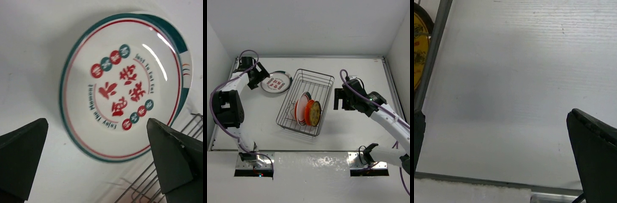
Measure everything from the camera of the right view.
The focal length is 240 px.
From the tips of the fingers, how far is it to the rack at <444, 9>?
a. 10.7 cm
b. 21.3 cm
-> b. 21.3 cm
